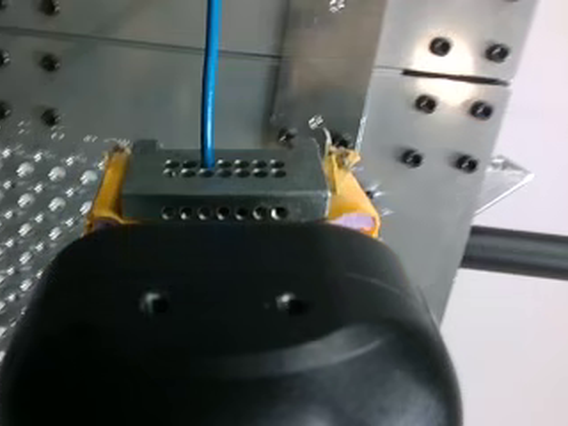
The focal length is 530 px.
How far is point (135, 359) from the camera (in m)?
0.063
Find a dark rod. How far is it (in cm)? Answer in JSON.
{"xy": [510, 252], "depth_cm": 35.0}
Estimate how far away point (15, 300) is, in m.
0.368
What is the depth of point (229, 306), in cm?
6.9
